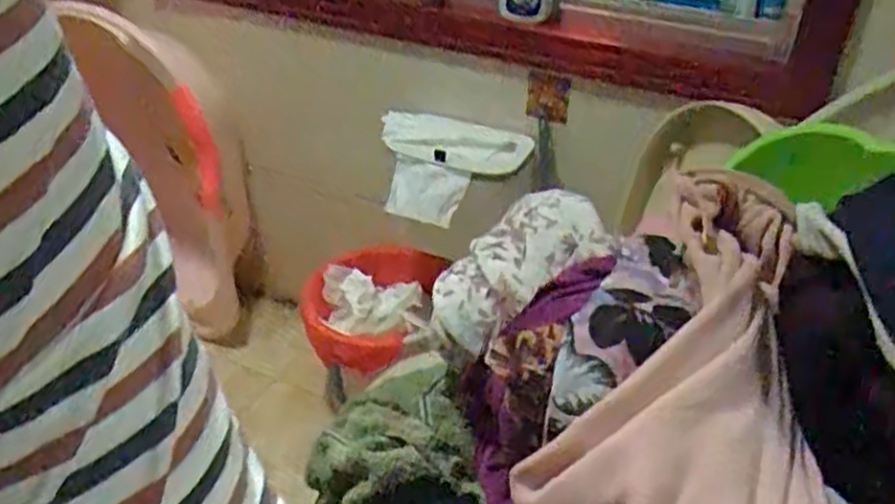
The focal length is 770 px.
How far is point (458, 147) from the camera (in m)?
1.36
